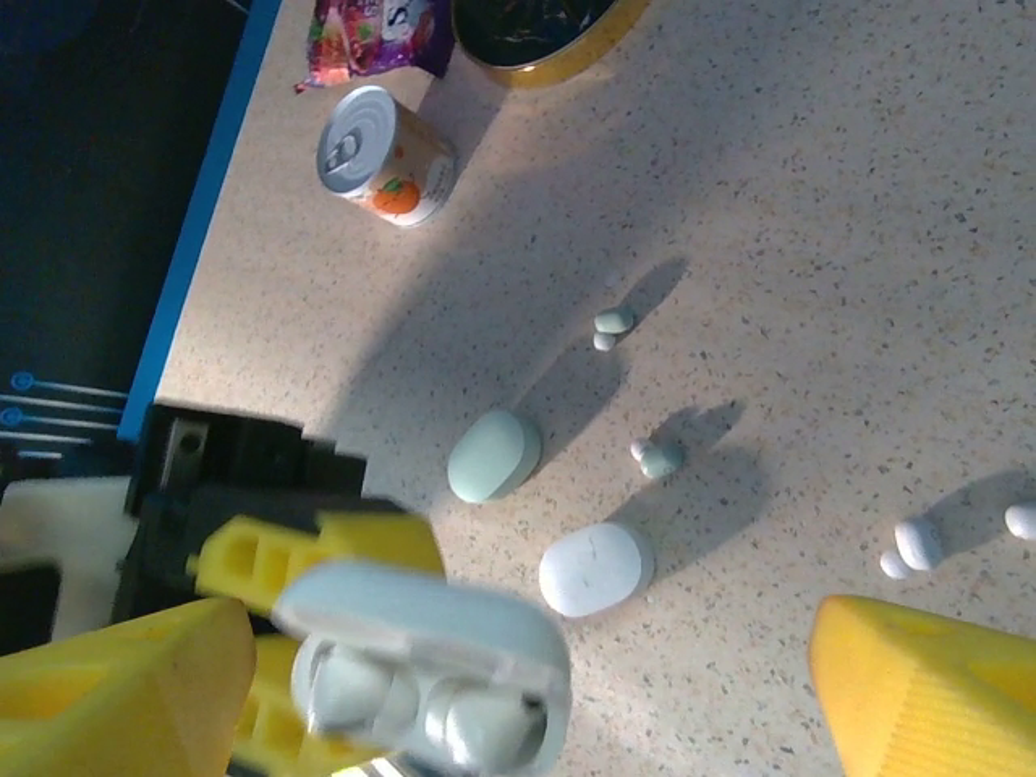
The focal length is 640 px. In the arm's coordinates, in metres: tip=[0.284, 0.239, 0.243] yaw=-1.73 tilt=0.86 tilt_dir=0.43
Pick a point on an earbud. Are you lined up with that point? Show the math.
Earbud: at (491, 729)
Where the gripper would land if lowered straight down: (810, 565)
Gap right in the picture ≈ -0.023 m
Gap up in the picture ≈ -0.022 m
Picture right, in the arm's axes = (cos(yaw), sin(yaw)) = (cos(-1.73), sin(-1.73)) = (-0.159, -0.987)
Picture up, in the arm's axes = (-sin(yaw), cos(yaw)) = (0.987, -0.159)
Move = gap right × picture right + gap up × picture up = -0.023 × (-0.159, -0.987) + (-0.022) × (0.987, -0.159) = (-0.018, 0.026) m
Target = tip + move = (0.284, 0.239) + (-0.018, 0.026) = (0.266, 0.265) m
Length of the move = √((-0.018)² + 0.026²) = 0.032 m
Lined up (within 0.02 m)? 0.032 ≥ 0.02, so no
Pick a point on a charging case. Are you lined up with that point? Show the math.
Charging case: at (429, 638)
Where the gripper would land if lowered straight down: (810, 565)
Gap right in the picture ≈ -0.029 m
Gap up in the picture ≈ -0.005 m
Picture right, in the arm's axes = (cos(yaw), sin(yaw)) = (cos(-1.73), sin(-1.73)) = (-0.159, -0.987)
Picture up, in the arm's axes = (-sin(yaw), cos(yaw)) = (0.987, -0.159)
Move = gap right × picture right + gap up × picture up = -0.029 × (-0.159, -0.987) + (-0.005) × (0.987, -0.159) = (0.000, 0.029) m
Target = tip + move = (0.284, 0.239) + (0.000, 0.029) = (0.284, 0.268) m
Length of the move = √(0.000² + 0.029²) = 0.029 m
Lined up (within 0.02 m)? 0.029 ≥ 0.02, so no
